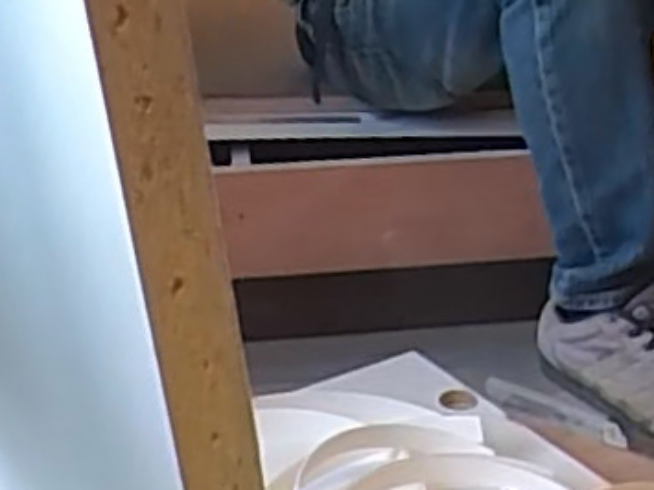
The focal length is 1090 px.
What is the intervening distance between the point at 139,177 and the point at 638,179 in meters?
0.691

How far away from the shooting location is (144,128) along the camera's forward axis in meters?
0.209

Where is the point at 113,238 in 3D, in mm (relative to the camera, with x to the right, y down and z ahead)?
(-42, -1, 217)

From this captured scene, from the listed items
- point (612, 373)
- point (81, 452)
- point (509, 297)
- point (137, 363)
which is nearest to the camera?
point (137, 363)

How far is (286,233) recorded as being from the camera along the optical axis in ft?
3.687

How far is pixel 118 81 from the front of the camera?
0.202 m

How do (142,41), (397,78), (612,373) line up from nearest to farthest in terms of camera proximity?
(142,41), (612,373), (397,78)

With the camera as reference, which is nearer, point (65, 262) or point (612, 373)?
point (65, 262)

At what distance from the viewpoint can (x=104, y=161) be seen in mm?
209

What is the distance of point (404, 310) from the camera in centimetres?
128.4

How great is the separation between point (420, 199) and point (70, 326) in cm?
85.5

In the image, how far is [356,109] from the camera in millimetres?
1155

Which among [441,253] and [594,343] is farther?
[441,253]

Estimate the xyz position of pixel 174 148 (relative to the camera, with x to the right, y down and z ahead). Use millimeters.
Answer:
(-30, -19, 215)

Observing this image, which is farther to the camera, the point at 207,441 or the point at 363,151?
the point at 363,151

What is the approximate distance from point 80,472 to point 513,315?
1037 millimetres

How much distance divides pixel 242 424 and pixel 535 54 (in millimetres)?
640

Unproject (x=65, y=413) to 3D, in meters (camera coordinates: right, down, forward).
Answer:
(-0.068, 0.044, 0.289)

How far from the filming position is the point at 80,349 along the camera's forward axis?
262mm

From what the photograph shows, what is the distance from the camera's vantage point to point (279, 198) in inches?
43.58

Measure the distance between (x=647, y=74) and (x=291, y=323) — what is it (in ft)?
1.980

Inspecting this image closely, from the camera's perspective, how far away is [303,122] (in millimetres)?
1160

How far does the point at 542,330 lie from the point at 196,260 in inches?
32.04
